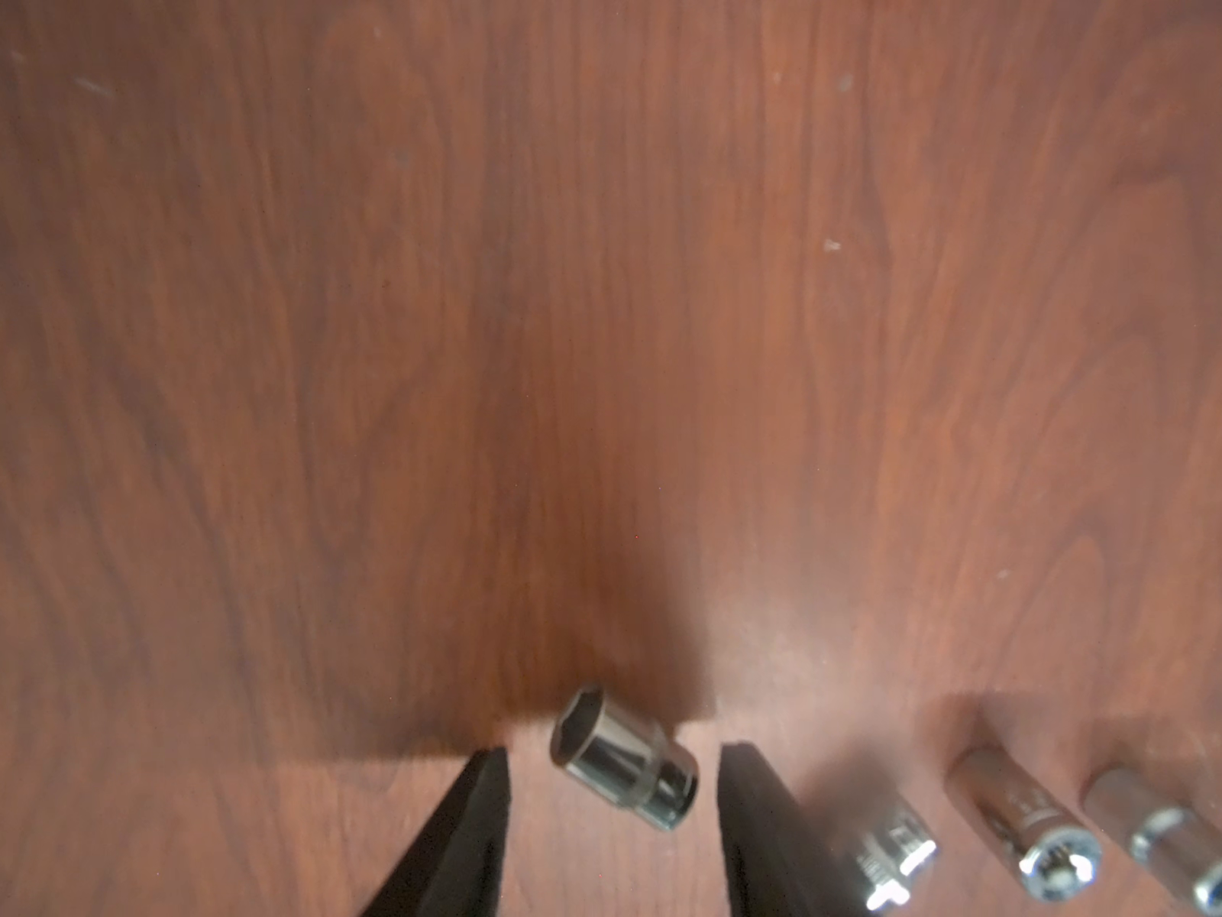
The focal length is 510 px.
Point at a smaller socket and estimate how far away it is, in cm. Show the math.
Location: (611, 746)
Edge pixels: (562, 713), (692, 803)
Span in the image = sqrt((692 - 562)^2 + (803 - 713)^2) = 158 px
True span: about 2.8 cm
Distance = focal length * true span / span in the image = 510 * 2.8 / 158 = 9.0 cm
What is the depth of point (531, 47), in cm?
7.7
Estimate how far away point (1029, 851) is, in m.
0.10
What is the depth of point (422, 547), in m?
0.09
